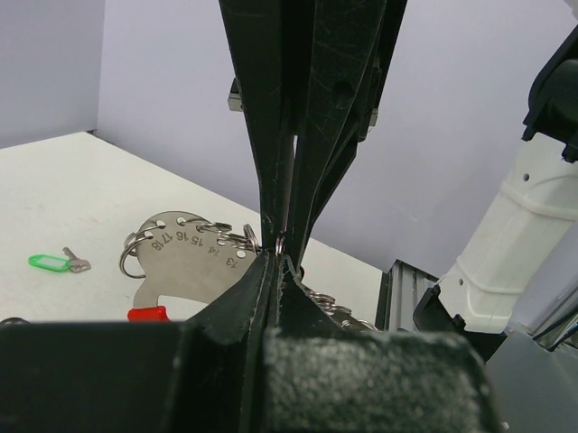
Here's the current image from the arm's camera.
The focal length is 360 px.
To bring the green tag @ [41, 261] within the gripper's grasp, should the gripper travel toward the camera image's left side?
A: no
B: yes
B
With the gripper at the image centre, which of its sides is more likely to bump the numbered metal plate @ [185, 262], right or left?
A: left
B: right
A
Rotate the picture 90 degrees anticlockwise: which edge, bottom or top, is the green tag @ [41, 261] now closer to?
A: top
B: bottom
B
